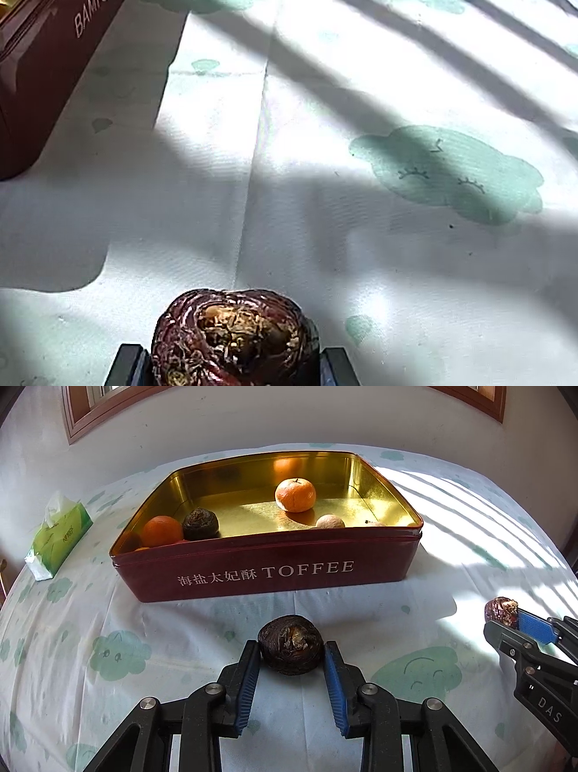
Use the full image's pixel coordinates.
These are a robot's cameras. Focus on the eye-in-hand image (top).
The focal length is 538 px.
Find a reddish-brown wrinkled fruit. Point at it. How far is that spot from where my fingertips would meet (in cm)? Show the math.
Where the fingertips would meet: pixel (235, 374), depth ≈ 12.9 cm
Reddish-brown wrinkled fruit: pixel (233, 373), depth ≈ 10.4 cm
Forward = object depth - fingertip depth = 10.4 - 12.9 = -2.5 cm
Right of the fingertips ≈ -0.1 cm
Down from the fingertips ≈ -0.7 cm
Straight-line distance = √(forward² + right² + down²) = √((-2.5)² + (-0.1)² + (-0.7)²) = 2.6 cm
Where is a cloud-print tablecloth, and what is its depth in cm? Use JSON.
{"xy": [454, 176], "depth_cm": 17.2}
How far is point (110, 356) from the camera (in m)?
0.13
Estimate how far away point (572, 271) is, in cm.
14.7
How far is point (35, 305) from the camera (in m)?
0.14
